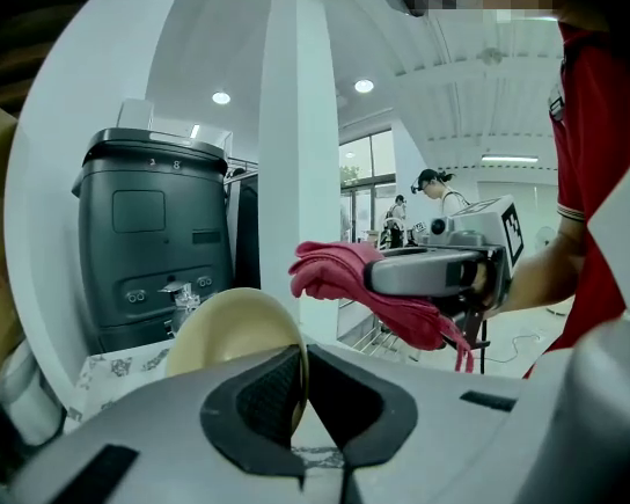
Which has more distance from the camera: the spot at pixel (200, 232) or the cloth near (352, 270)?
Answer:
The spot at pixel (200, 232) lies farther out.
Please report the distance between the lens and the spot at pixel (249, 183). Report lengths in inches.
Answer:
Close to 32.9 inches.
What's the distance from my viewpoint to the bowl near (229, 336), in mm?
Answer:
I'd say 107 millimeters.
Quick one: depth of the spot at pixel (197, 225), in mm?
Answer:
That's 517 millimeters.
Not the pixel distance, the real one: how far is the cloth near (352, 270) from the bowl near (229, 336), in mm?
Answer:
I get 100 millimeters.
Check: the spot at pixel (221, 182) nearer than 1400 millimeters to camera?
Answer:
Yes
